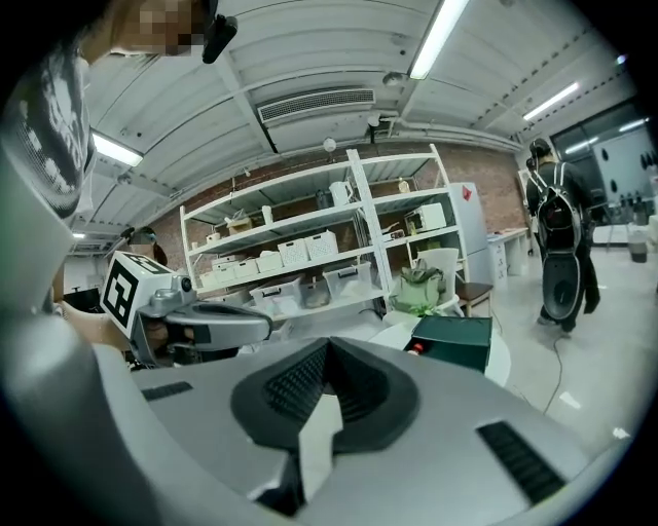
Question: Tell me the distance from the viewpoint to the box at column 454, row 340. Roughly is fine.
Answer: I'd say 34 centimetres.

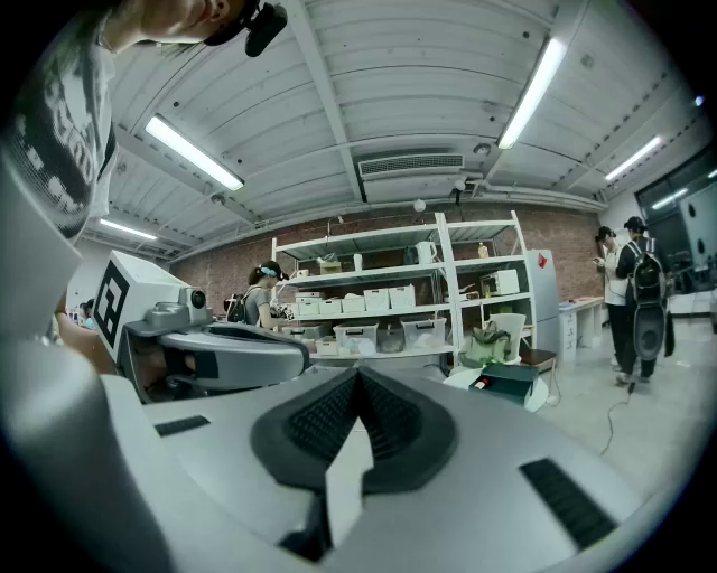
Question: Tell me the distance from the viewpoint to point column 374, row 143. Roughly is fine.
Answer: I'd say 160 centimetres.

